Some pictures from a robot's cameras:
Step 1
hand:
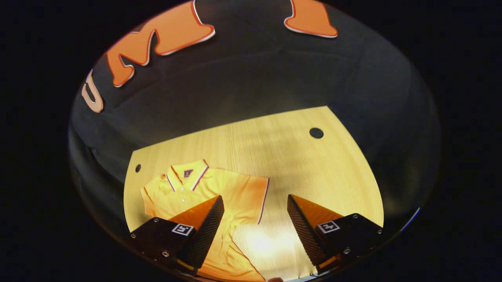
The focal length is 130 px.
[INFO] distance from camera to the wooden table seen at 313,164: 33 cm
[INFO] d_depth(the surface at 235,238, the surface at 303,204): 13 cm
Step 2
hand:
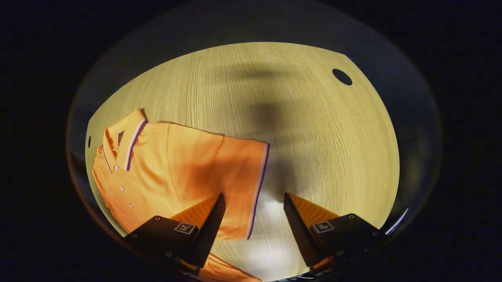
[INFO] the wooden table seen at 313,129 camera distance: 15 cm
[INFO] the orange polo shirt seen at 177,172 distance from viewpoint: 14 cm
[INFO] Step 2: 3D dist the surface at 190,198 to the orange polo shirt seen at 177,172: 4 cm
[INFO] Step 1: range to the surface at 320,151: 35 cm
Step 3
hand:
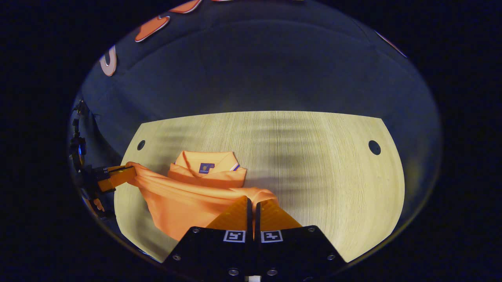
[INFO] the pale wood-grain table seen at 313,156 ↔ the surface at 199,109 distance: 37 cm
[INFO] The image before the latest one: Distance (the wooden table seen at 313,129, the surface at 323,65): 18 cm
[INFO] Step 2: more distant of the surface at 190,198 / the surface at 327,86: the surface at 327,86
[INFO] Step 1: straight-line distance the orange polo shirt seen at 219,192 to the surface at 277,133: 28 cm
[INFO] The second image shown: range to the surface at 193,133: 15 cm
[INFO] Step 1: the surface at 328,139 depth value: 37 cm
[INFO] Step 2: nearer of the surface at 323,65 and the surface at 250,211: the surface at 250,211
